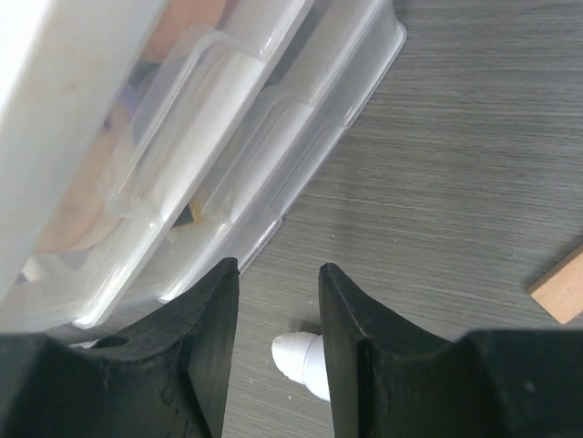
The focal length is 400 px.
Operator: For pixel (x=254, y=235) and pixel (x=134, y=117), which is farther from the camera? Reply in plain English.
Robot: Ranking pixel (x=254, y=235) and pixel (x=134, y=117) by depth, the farther comes out as pixel (x=254, y=235).
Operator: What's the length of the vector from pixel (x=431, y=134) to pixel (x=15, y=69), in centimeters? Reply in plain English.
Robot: As the crow flies, pixel (x=431, y=134) to pixel (x=15, y=69) is 23.7 cm.
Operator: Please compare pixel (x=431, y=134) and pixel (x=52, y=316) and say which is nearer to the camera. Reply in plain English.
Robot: Weighing pixel (x=431, y=134) against pixel (x=52, y=316) for camera distance, the nearer is pixel (x=52, y=316).
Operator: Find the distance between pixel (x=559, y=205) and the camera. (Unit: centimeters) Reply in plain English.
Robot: Looking through the camera, pixel (x=559, y=205) is about 23.8 cm away.
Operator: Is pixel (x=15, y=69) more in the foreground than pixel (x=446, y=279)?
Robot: yes
